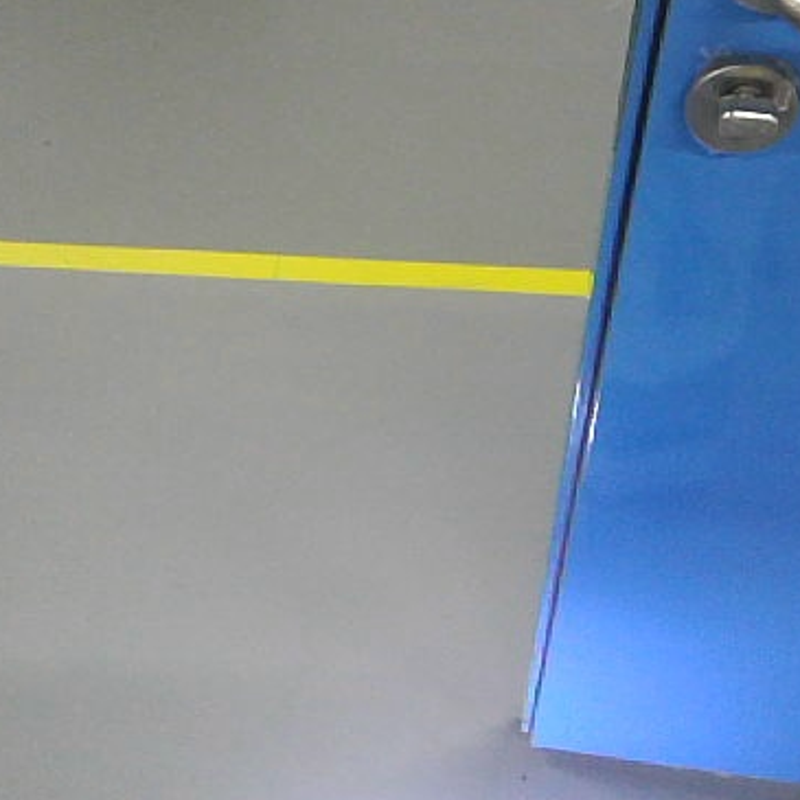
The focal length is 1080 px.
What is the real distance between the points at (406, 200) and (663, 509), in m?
1.139
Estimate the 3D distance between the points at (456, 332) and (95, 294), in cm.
58.2
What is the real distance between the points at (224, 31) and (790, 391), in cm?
176.2
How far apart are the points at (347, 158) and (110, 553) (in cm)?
82.6
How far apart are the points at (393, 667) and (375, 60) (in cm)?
122.9
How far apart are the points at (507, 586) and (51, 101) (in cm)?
131.9
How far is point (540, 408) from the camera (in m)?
1.570
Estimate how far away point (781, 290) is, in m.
0.622
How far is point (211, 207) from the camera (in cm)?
184.6
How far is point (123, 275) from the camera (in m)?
1.756
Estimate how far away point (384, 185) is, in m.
1.875
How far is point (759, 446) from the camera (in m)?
0.736
